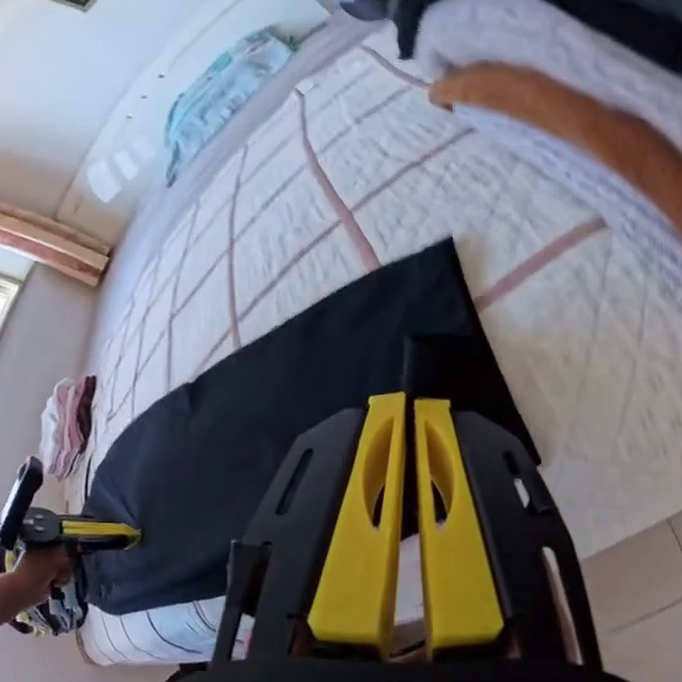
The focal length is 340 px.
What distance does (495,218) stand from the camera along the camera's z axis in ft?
0.771

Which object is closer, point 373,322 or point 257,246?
point 373,322

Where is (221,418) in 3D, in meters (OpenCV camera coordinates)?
(-0.131, 0.077, 0.361)

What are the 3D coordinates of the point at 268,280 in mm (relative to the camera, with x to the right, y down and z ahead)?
(-85, -72, 413)

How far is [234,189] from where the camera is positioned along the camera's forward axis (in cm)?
68.0

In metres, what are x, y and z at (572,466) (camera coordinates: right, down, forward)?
(0.125, 0.062, 0.148)

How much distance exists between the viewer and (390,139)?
0.385 meters

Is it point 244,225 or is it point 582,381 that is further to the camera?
point 244,225

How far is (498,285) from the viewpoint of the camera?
21.0 cm

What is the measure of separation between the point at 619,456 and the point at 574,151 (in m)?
0.186

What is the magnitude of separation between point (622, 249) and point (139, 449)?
24.58 inches

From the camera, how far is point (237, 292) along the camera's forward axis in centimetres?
45.8

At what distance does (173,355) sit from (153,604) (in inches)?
14.90

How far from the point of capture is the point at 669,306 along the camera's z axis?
0.134 meters

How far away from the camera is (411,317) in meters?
0.243

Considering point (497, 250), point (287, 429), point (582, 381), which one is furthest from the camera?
point (287, 429)

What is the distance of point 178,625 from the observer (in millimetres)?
340

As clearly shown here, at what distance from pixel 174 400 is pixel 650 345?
0.510 meters

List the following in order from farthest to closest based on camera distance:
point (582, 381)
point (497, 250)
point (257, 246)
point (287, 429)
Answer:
point (257, 246), point (287, 429), point (497, 250), point (582, 381)

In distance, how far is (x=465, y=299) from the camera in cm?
21.9

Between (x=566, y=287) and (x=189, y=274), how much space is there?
62.7cm

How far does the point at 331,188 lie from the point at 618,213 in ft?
1.070

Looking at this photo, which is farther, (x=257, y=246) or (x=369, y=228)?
(x=257, y=246)
